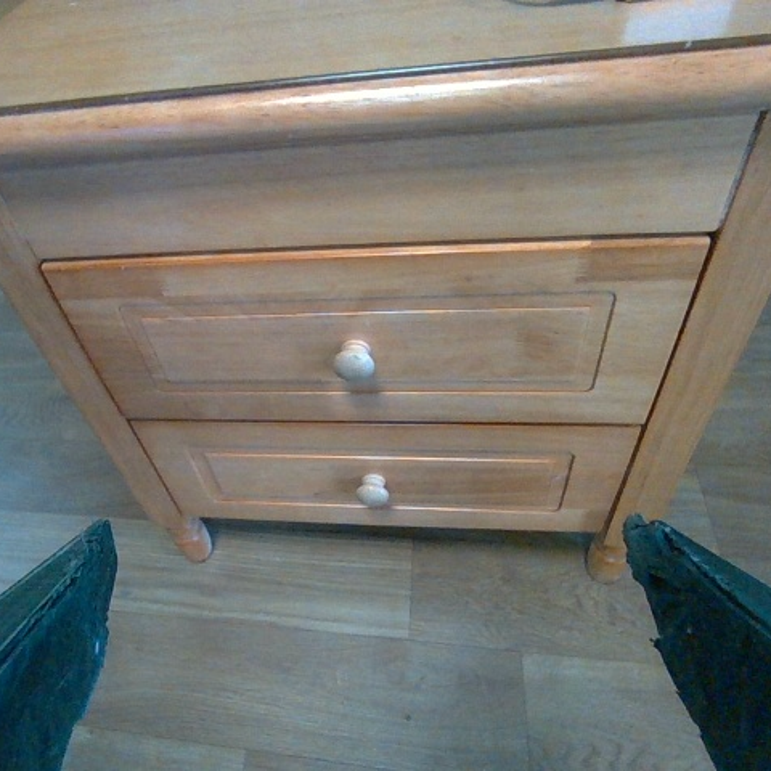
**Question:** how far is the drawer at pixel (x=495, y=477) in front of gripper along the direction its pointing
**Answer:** It's 316 mm.

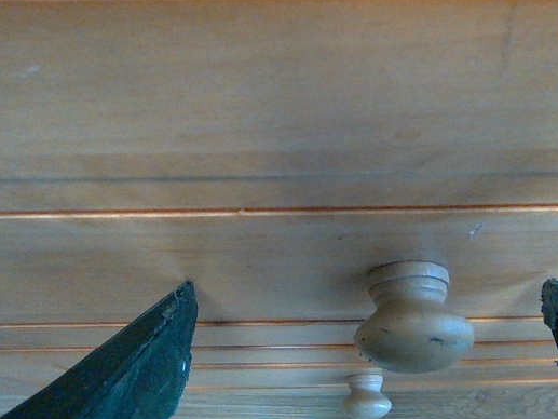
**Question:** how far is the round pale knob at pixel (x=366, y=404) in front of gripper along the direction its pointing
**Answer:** It's 56 mm.

